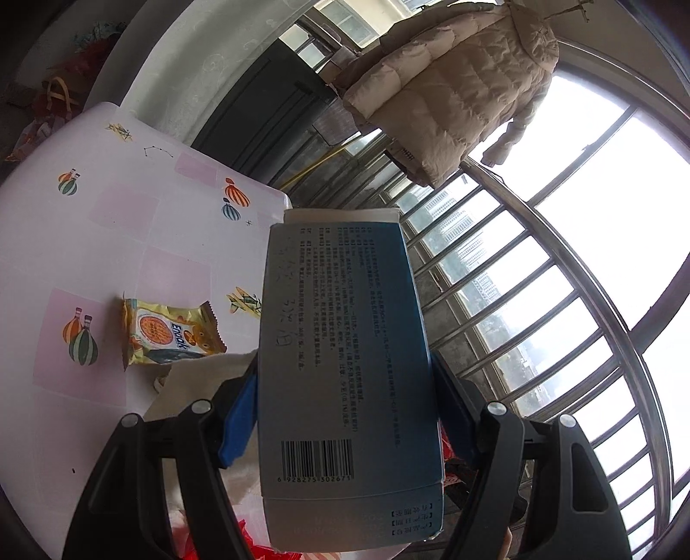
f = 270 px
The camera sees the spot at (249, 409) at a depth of 8 cm.
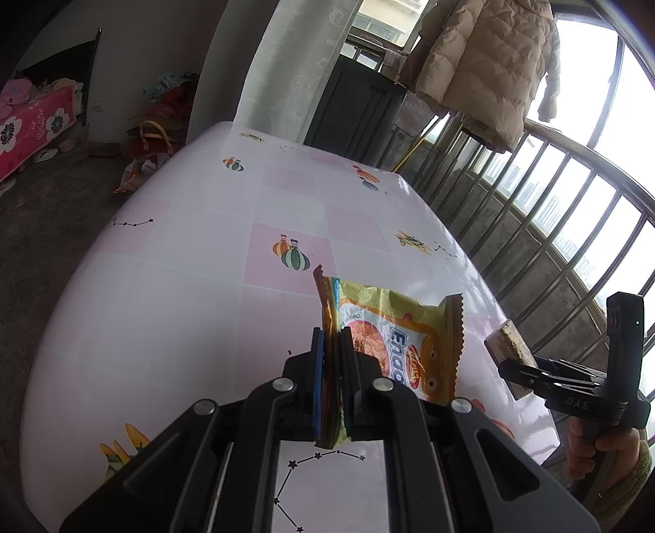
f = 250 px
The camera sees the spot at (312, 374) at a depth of 8 cm.
